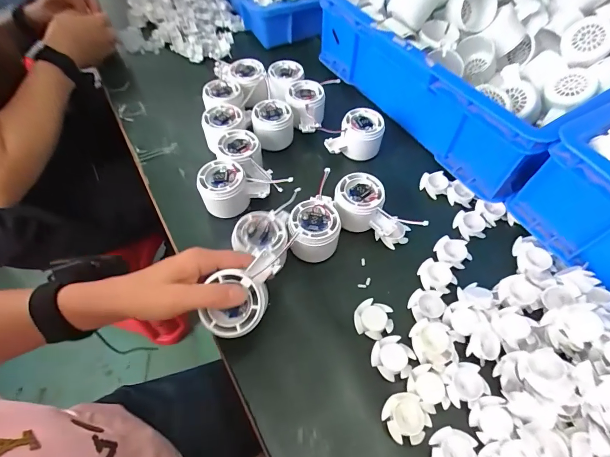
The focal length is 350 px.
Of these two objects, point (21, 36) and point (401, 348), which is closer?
point (401, 348)

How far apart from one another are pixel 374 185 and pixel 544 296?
0.216 meters

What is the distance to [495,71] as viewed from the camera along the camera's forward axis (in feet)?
1.710

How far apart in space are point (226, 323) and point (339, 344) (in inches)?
5.08

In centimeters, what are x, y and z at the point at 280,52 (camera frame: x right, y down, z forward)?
(-4.5, -32.9, 65.3)

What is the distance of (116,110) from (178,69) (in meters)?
0.146

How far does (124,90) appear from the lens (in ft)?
1.915

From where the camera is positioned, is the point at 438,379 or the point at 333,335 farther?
the point at 333,335

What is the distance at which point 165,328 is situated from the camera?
3.448 ft

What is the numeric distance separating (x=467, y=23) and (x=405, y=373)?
529mm

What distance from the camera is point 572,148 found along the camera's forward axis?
1.139 feet

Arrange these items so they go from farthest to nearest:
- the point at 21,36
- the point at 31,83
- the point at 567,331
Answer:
the point at 21,36, the point at 31,83, the point at 567,331

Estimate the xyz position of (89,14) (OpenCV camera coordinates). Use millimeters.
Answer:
(-365, -363, 592)

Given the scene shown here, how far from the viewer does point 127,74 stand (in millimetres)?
603

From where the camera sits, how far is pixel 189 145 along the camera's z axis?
1.702ft

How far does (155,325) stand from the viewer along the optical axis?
1031 mm

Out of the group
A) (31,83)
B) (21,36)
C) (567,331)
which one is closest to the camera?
(567,331)

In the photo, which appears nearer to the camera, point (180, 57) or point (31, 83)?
point (31, 83)

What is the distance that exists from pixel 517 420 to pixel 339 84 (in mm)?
496

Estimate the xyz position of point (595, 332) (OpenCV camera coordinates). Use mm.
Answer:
(265, 95, 319)

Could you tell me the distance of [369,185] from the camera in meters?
0.417

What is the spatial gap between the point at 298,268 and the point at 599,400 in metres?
0.296

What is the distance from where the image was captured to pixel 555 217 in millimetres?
413
